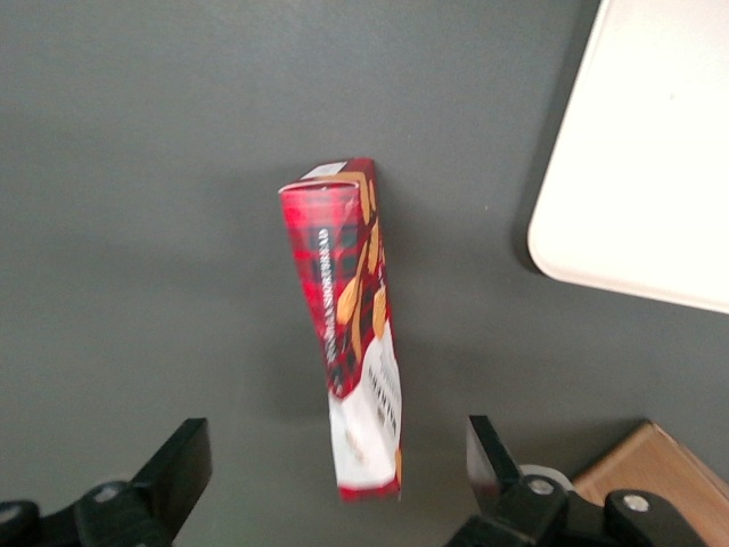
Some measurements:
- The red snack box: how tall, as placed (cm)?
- I'd say 11.0 cm.
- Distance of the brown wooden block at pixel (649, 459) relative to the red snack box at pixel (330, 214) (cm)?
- roughly 32.9 cm
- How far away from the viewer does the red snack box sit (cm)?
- Close to 21.9 cm.
